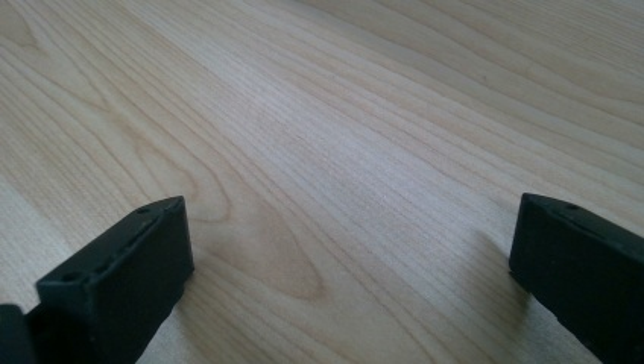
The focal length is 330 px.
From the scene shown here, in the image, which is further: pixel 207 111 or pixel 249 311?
pixel 207 111

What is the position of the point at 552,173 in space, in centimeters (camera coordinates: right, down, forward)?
(7.7, -0.3, 10.9)

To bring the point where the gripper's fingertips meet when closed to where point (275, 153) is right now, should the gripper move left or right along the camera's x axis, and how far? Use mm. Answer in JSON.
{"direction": "left", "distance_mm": 24}

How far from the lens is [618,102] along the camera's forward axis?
0.405 feet

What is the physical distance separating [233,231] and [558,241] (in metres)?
0.083

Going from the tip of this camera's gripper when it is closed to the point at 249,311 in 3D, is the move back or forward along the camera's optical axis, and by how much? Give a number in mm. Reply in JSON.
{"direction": "back", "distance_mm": 23}

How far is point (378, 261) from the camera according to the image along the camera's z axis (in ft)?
0.316

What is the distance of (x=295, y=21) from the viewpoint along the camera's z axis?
14.3 cm

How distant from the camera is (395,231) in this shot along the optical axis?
0.329ft

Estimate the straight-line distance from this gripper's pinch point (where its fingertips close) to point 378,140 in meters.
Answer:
0.024

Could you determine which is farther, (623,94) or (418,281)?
(623,94)

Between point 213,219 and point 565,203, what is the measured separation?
3.66 inches

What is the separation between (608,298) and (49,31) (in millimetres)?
205

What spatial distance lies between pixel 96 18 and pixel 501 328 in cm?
19.3

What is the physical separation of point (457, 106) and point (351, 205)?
57 mm

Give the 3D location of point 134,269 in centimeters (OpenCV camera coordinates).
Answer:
(-3.4, 1.6, 5.9)

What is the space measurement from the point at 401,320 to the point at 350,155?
0.054 metres

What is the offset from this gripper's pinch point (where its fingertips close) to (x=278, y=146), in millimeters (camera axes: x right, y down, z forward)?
(-24, -19, 2)

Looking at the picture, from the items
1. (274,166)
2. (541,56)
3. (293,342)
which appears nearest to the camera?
(293,342)

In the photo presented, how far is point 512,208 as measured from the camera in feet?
0.341

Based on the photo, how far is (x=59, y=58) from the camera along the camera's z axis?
13.3 centimetres

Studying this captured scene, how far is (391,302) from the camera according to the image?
9.1 cm

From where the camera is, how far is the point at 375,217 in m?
0.102

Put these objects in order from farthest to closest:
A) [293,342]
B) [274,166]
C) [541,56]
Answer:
[541,56]
[274,166]
[293,342]

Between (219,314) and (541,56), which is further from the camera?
(541,56)

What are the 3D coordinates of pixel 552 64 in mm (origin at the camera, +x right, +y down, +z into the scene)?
(93, -47, 132)

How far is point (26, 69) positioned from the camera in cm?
13.0
